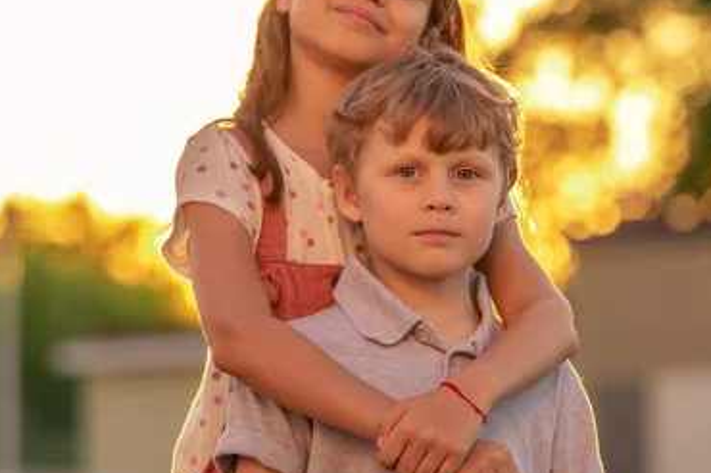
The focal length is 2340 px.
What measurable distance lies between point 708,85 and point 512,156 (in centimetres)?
3281

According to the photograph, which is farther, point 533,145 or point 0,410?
point 0,410

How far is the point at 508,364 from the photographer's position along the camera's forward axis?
130 inches

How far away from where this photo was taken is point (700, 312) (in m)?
28.4

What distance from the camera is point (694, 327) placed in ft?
93.2

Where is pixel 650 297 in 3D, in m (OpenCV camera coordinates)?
(3.66, 0.75, 28.95)

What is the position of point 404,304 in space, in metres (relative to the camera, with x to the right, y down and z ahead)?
(0.07, 0.10, 3.34)

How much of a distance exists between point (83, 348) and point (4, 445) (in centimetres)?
1012

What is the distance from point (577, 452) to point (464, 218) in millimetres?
407

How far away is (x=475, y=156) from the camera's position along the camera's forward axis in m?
3.30

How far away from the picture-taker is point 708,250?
28199mm

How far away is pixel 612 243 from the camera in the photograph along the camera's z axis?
2883cm

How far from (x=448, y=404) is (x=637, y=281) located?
1028 inches

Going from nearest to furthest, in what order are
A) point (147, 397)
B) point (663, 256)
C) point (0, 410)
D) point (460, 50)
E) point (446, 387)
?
point (446, 387) < point (460, 50) < point (663, 256) < point (147, 397) < point (0, 410)

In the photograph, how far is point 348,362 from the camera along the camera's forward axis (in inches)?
130

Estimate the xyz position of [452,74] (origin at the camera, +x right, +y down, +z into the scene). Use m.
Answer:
(0.14, -0.23, 3.33)

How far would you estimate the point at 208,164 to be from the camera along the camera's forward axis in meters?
3.56

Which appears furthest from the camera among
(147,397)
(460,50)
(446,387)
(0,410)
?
(0,410)

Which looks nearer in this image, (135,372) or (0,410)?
(135,372)

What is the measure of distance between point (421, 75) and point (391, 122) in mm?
87

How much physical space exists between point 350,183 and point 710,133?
30.8m

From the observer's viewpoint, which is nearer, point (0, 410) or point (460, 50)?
point (460, 50)

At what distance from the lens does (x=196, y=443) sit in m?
3.60
